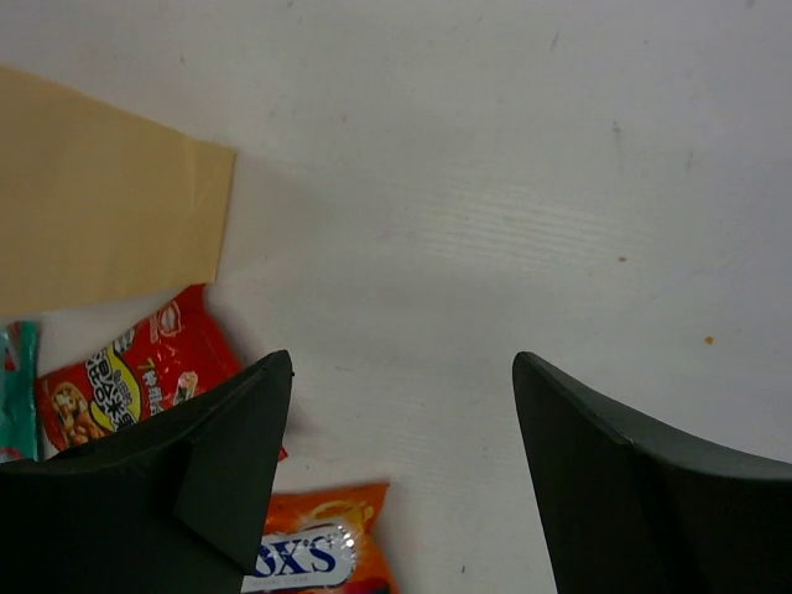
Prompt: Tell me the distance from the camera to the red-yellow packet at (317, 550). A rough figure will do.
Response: 27 cm

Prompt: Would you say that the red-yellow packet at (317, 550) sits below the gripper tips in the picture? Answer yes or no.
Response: yes

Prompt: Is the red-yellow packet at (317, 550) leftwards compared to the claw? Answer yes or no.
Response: yes

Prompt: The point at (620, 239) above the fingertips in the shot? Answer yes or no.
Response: yes

